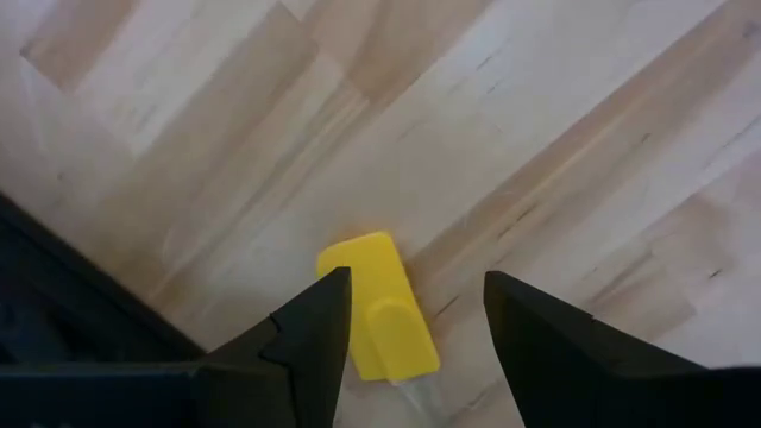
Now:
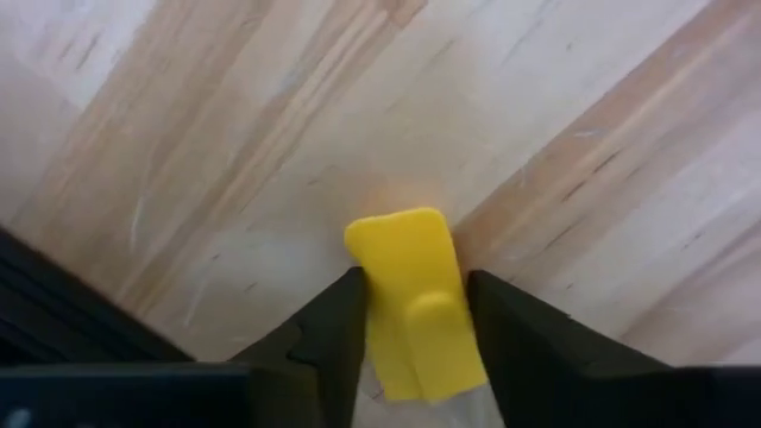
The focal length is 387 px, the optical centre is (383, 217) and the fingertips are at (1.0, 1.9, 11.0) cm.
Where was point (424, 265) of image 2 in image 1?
[379, 277]
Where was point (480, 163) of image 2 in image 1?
[433, 210]
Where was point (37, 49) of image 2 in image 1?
[110, 113]
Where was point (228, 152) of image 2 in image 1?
[246, 193]
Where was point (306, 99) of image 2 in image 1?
[306, 159]
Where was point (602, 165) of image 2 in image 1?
[524, 214]
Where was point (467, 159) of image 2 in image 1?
[423, 206]
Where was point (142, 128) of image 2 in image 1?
[181, 173]
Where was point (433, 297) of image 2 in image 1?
[389, 302]
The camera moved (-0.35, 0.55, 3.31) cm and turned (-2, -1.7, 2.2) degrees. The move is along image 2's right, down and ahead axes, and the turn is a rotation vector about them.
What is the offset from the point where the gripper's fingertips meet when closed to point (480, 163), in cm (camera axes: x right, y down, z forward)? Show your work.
Same point in image 1: (433, 210)
Lens distortion: small
With the camera's turn undone = (433, 210) rotated by (2, 1.7, -2.2) degrees = (444, 194)
Parallax in x = 444 - 480 = -36 px
Pixels from centre = 444 - 383 = 61 px
Depth = (focal length * move right - pixels from centre * move ahead) / parallax = (387 * (-0.35) - 61 * 3.31) / (-36) = (-135.45 - 201.91) / (-36) = -337.36 / (-36) = 9.4 cm
Right of the camera = (x - centre x) * depth / focal length = (480 - 383) * 9.4 / 387 = 2.4 cm
Down from the camera = (y - centre y) * depth / focal length = (163 - 217) * 9.4 / 387 = -1.3 cm
Offset = (right, down, depth) - fingertips = (2.4, -1.3, 9.4) - (1.0, 1.9, 11.0) = (1.4, -3.2, -1.6) cm
Would the fingertips close on that exact spot? no
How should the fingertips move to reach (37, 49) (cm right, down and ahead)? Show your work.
Same point in image 1: (110, 113)
Lens distortion: small
With the camera's turn undone = (110, 113) rotated by (2, 1.7, -2.2) degrees = (120, 111)
Parallax in x = 120 - 37 = 83 px
Pixels from centre = 120 - 383 = -263 px
Depth = (focal length * move right - pixels from centre * move ahead) / parallax = (387 * (-0.35) - (-263) * 3.31) / 83 = (-135.45 - (-870.53)) / 83 = 735.08 / 83 = 8.9 cm
Right of the camera = (x - centre x) * depth / focal length = (37 - 383) * 8.9 / 387 = -8.0 cm
Down from the camera = (y - centre y) * depth / focal length = (49 - 217) * 8.9 / 387 = -3.9 cm
Offset = (right, down, depth) - fingertips = (-8.0, -3.9, 8.9) - (1.0, 1.9, 11.0) = (-9.0, -5.8, -2.1) cm
Would the fingertips close on that exact spot? no
